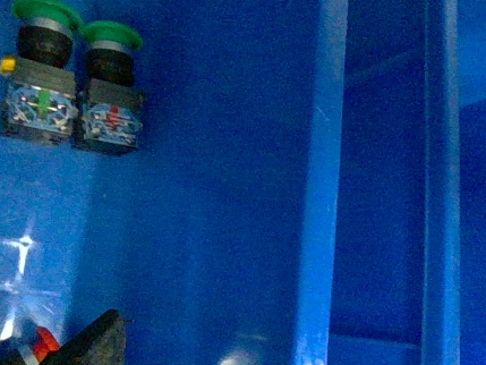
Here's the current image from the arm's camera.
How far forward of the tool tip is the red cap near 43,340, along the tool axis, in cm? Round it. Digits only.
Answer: 10
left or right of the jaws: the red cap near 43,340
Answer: left
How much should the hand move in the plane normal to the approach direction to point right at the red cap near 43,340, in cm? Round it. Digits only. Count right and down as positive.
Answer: [-13, 11]
